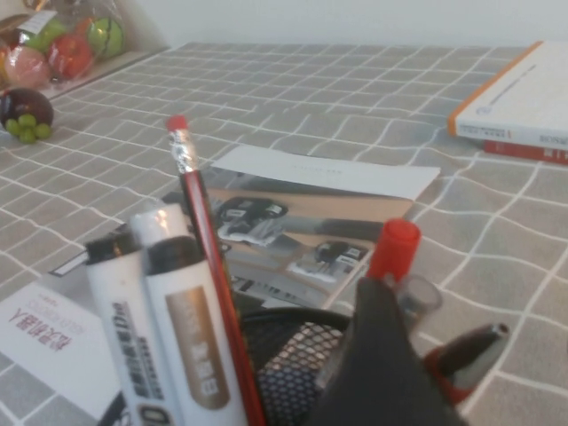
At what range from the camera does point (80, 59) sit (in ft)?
3.295

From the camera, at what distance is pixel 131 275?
0.489ft

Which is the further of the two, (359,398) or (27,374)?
(27,374)

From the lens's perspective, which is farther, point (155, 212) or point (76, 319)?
point (76, 319)

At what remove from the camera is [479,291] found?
302 millimetres

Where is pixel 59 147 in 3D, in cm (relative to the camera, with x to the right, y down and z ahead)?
(-26.5, -8.7, 65.9)

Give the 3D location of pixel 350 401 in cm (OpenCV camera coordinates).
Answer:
(0.9, 2.2, 6.6)

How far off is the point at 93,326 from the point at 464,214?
0.840 ft

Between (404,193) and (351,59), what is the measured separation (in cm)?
39.1

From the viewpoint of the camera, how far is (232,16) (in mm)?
926

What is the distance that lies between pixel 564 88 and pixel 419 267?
232mm

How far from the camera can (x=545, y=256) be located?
317 millimetres

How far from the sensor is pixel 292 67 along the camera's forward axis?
2.495 feet

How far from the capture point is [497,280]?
1.006 feet

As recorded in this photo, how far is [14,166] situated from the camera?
24.89 inches

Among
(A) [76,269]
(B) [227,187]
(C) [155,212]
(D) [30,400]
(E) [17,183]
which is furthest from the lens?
(E) [17,183]

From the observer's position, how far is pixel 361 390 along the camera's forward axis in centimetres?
7.0

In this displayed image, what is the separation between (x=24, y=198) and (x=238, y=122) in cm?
23.7

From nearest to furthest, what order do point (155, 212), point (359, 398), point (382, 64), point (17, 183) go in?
point (359, 398)
point (155, 212)
point (17, 183)
point (382, 64)

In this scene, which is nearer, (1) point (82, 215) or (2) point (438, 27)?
(1) point (82, 215)

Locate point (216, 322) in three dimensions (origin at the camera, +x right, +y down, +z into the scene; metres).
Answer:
(-0.017, 0.029, 0.150)

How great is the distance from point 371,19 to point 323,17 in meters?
0.082

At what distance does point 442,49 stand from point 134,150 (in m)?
0.411
